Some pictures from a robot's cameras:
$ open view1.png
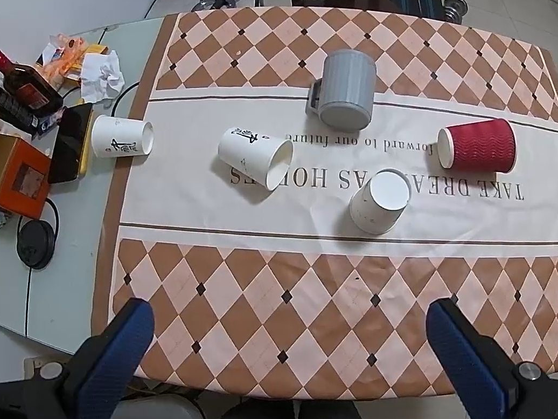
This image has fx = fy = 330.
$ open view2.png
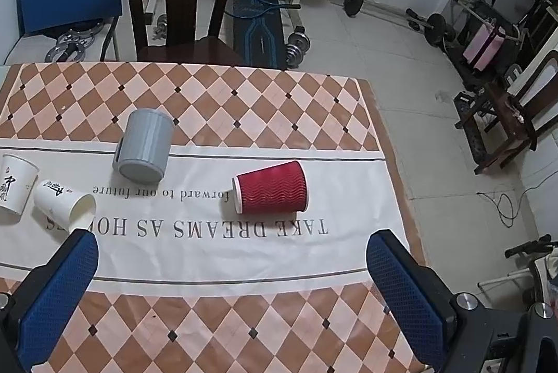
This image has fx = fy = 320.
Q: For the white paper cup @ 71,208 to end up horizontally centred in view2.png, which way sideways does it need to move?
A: right
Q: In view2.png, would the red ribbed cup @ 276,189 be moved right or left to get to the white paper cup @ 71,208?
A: left
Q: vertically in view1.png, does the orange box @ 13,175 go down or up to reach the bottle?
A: up
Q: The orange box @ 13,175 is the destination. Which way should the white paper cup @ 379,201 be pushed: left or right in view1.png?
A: left
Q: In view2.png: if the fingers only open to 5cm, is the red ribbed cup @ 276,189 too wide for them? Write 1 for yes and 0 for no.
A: 1
